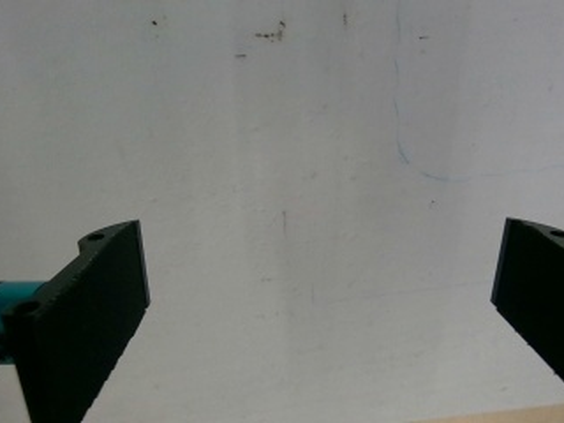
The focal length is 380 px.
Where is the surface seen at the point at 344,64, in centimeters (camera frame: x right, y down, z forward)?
(3.1, -7.2, 18.7)

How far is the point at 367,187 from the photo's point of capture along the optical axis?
212 mm

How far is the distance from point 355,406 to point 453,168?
0.592 feet

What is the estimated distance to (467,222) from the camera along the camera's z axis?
225 millimetres

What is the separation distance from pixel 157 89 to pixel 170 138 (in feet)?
0.080

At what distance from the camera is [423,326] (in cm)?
25.2

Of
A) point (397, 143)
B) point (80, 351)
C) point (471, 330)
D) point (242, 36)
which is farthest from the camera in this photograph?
point (471, 330)

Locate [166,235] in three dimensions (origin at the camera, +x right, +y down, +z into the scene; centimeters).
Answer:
(-6.5, 1.3, 21.5)

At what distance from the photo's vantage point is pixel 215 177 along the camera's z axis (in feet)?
0.670

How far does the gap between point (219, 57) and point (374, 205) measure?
4.46 inches

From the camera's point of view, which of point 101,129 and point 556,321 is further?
point 101,129

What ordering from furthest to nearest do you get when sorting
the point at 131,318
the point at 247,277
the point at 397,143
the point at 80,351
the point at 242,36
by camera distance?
the point at 247,277, the point at 397,143, the point at 242,36, the point at 131,318, the point at 80,351

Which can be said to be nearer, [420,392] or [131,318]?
[131,318]

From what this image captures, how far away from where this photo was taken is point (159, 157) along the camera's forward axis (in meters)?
0.198

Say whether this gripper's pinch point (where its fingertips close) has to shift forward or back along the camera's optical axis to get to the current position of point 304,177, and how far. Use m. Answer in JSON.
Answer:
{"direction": "forward", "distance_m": 0.095}

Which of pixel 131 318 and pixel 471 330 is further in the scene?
pixel 471 330

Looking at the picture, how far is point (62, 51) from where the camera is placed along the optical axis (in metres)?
0.177

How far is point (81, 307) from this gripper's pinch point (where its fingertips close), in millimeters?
63

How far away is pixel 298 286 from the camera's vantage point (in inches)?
9.19

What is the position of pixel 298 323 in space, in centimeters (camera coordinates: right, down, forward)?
(1.1, 7.1, 24.4)

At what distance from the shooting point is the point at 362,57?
7.35 inches

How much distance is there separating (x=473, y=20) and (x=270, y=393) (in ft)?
0.832

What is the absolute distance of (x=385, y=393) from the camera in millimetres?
272

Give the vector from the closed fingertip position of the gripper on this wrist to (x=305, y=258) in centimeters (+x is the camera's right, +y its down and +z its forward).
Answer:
(0.6, 2.1, 11.4)

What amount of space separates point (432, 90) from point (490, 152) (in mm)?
50

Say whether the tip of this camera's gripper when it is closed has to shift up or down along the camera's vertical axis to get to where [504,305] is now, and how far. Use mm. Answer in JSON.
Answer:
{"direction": "down", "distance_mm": 18}

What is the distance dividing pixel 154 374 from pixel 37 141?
0.160 meters
